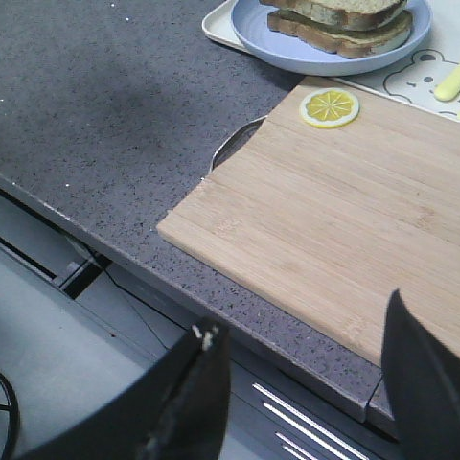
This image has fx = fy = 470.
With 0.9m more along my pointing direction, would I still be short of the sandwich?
nope
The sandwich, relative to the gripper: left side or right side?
right
